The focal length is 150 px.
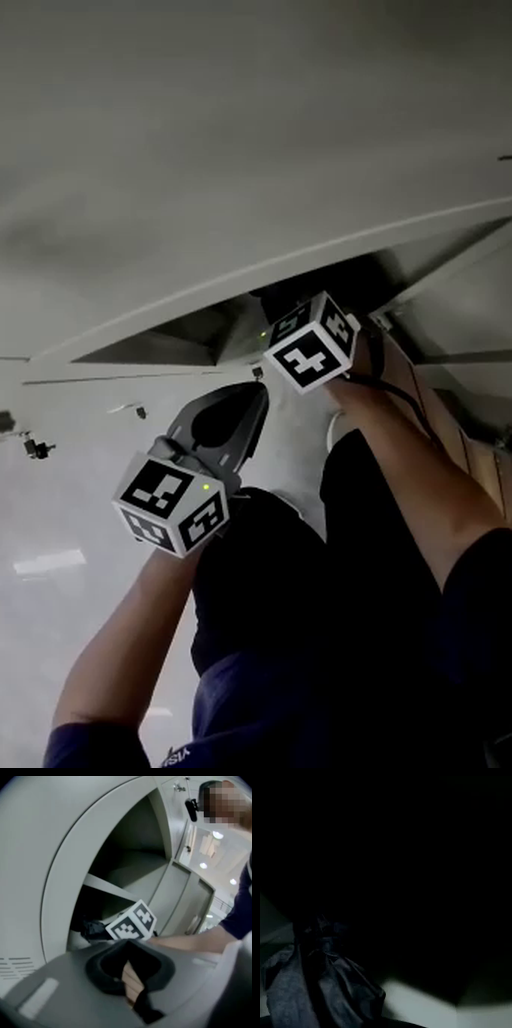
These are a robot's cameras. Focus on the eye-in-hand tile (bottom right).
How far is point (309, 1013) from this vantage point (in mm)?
61

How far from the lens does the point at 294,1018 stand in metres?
0.06

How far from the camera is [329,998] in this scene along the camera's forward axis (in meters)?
0.07

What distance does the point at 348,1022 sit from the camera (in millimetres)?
68

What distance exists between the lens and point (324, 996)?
2.89 inches

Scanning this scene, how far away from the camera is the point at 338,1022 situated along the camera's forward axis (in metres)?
0.07

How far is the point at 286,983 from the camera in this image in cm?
6.9
